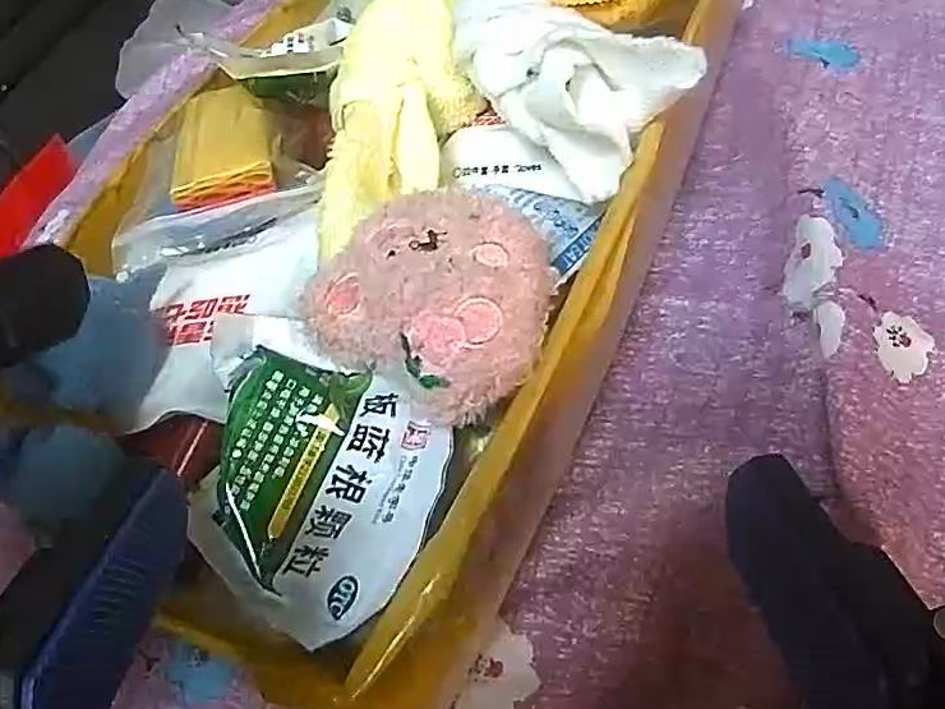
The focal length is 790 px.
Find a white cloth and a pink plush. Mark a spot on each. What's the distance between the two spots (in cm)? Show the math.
White cloth: pixel (571, 68), depth ≈ 18.6 cm
Pink plush: pixel (430, 291), depth ≈ 15.6 cm
Offset in the image plane ≈ 6.2 cm
Depth offset = 18.6 − 15.6 = 3.0 cm
Distance = √(offset in the image plane² + depth offset²) = √(6.2² + 3.0²) = 6.9 cm
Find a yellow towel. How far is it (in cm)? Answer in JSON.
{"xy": [392, 106], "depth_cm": 23.3}
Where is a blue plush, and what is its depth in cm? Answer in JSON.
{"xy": [86, 400], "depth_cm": 18.4}
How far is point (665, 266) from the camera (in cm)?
21.4
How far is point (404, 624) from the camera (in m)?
0.127
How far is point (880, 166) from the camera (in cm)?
20.7
